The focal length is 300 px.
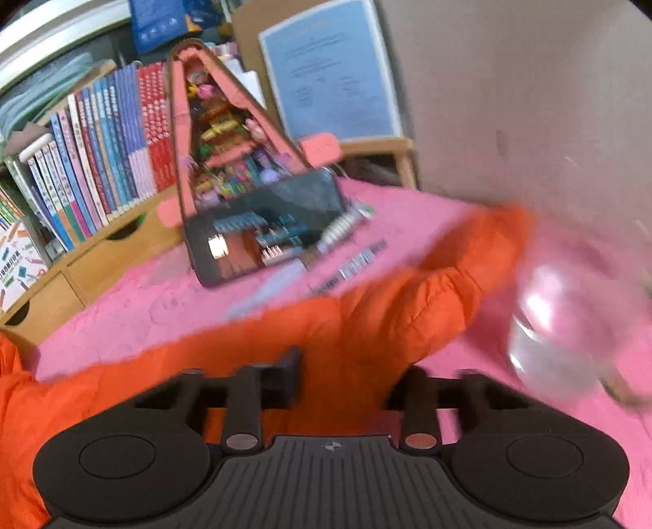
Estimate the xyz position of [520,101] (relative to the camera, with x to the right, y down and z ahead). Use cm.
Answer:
(16.1, -15.4, 19.3)

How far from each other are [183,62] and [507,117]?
0.29 meters

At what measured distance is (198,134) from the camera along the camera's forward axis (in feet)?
0.81

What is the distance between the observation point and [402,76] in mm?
264

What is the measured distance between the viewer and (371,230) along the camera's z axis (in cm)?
27.3

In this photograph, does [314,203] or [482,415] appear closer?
[482,415]

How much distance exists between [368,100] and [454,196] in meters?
0.14

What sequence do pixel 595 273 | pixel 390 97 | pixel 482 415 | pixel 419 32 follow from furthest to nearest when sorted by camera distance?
pixel 390 97 > pixel 419 32 > pixel 595 273 > pixel 482 415

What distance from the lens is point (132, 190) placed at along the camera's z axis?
37.8 centimetres

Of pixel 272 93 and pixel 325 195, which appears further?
pixel 272 93

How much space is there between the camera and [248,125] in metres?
0.25

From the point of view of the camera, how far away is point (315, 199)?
271 millimetres

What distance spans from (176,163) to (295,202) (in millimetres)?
122

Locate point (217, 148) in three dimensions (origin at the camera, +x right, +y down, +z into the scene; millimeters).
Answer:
(-113, -128, 264)

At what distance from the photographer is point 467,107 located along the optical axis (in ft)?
0.77

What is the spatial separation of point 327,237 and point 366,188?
113mm

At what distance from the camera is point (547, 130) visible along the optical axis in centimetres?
18.9

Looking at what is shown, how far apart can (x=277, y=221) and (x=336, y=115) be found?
0.504 ft

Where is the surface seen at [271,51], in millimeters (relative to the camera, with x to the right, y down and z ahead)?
(-79, -293, 305)

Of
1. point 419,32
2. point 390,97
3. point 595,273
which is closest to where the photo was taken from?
point 595,273

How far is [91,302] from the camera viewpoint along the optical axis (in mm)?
336

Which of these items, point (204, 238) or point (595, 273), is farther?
point (204, 238)

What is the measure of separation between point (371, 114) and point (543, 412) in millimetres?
320
